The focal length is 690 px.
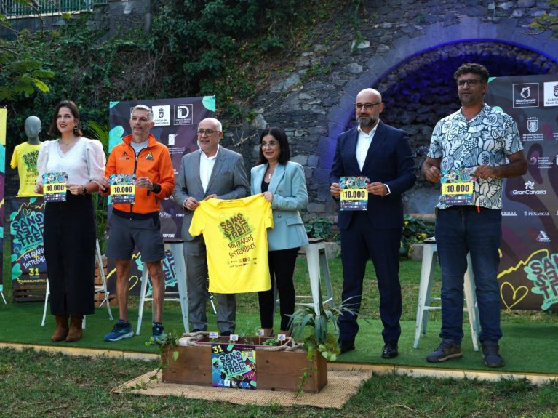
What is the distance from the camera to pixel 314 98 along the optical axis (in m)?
11.9

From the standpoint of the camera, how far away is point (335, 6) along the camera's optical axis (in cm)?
1208

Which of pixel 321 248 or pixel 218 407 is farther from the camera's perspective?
pixel 321 248

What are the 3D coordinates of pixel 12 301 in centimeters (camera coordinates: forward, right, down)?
(776, -302, 104)

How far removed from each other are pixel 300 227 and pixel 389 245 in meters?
0.66

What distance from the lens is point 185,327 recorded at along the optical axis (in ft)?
18.8

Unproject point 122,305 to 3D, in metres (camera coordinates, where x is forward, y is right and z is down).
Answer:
(5.59, -1.27, 0.78)

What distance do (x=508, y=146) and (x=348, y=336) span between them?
1682 millimetres

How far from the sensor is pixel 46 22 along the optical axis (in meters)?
14.0

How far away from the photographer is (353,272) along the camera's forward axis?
4.82 m

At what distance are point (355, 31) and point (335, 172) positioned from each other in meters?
7.50

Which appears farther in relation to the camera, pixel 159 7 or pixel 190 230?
pixel 159 7

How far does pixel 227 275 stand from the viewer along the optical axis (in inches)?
193

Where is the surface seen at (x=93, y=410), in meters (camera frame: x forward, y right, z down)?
(3.82, -1.03, 1.12)

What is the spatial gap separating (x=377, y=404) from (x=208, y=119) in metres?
2.46

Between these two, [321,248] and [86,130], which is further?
[86,130]

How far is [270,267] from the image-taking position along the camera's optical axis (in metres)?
5.03

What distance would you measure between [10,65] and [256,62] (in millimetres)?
6858

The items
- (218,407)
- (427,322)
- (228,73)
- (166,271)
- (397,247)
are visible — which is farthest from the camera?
(228,73)

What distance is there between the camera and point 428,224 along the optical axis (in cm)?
1220

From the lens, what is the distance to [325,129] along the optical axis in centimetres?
1185

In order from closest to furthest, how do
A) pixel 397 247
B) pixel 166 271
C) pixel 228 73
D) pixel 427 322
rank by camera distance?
1. pixel 397 247
2. pixel 427 322
3. pixel 166 271
4. pixel 228 73

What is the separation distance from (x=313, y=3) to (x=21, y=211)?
6928 millimetres
